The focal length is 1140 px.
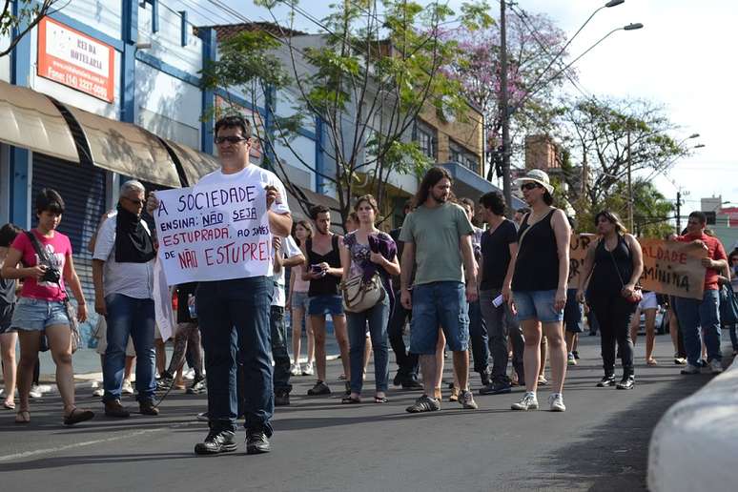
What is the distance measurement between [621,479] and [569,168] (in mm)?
58318

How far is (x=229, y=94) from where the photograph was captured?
79.6ft

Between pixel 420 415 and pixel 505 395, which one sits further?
pixel 505 395

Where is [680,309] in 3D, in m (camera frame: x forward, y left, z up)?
(13.38, -3.65, -0.74)

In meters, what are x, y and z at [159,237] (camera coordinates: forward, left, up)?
(7.00, 1.29, 0.05)

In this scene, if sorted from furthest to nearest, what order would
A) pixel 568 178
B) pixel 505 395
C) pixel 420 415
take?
pixel 568 178 > pixel 505 395 > pixel 420 415

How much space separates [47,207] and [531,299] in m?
3.81

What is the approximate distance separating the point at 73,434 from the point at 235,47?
16925mm

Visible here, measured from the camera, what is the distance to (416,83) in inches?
960

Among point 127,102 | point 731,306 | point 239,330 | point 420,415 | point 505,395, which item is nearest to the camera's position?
point 239,330

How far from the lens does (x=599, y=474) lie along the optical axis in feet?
19.2

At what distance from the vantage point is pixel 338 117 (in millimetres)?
31734

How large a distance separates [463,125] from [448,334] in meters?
38.1

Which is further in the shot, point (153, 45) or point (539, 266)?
point (153, 45)

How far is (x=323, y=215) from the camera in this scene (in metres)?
11.4

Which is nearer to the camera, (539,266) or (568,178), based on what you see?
(539,266)

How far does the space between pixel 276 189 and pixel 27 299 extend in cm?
280

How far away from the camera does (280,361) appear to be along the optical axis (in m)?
9.71

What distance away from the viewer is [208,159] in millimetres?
22719

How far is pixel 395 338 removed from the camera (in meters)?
11.8

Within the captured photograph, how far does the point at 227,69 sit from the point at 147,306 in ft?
49.6

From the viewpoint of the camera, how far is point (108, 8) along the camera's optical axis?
798 inches

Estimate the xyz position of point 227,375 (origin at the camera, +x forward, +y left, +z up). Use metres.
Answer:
(6.64, 0.82, -0.75)
